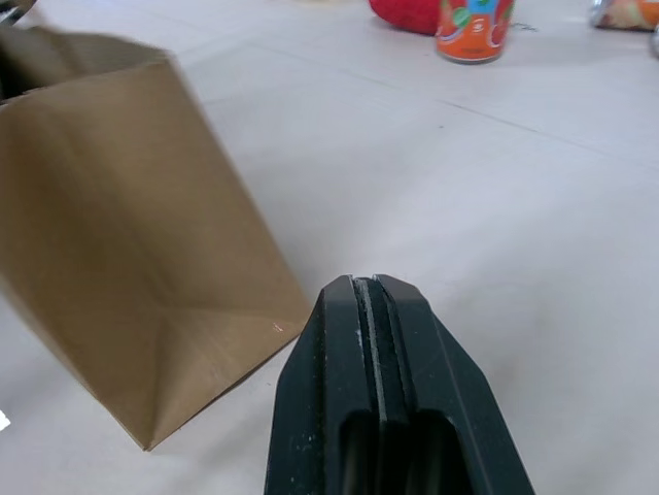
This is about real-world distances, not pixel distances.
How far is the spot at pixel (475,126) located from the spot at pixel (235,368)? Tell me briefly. My estimate is 24.4 centimeters.
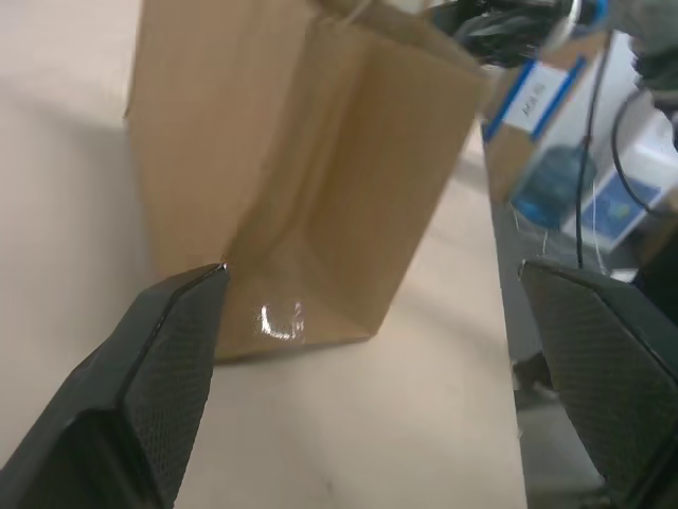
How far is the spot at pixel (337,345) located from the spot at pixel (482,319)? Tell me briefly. My estimate is 10.0 centimeters.
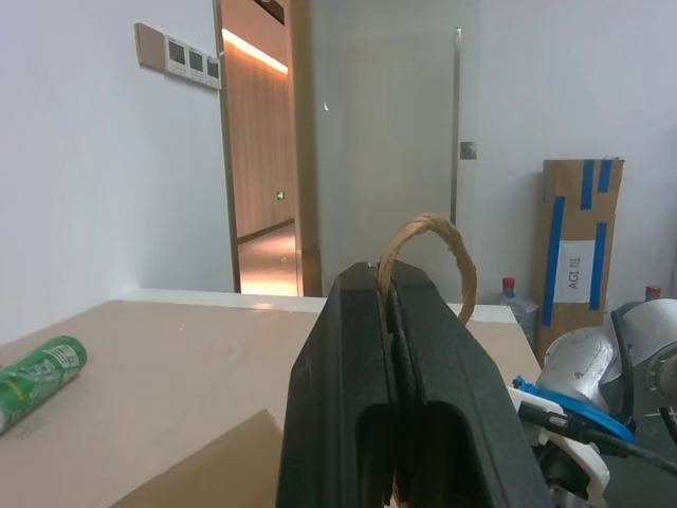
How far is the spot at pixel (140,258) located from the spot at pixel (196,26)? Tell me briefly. My estimate is 62.1 centimeters.
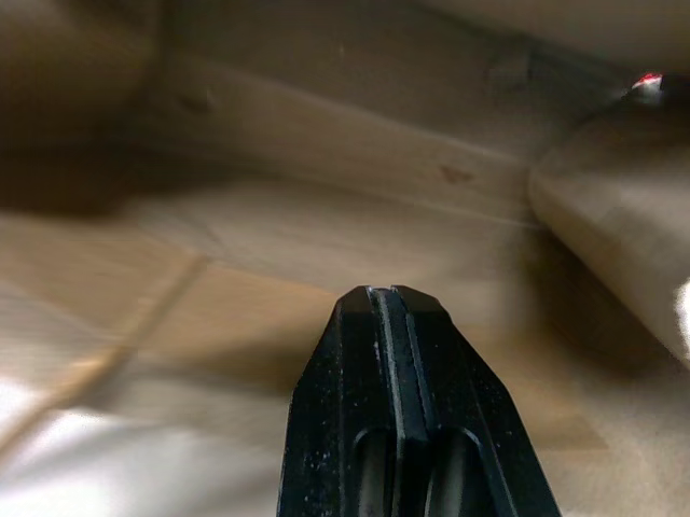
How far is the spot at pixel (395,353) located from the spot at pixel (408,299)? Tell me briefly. My estimate is 1.5 centimeters.
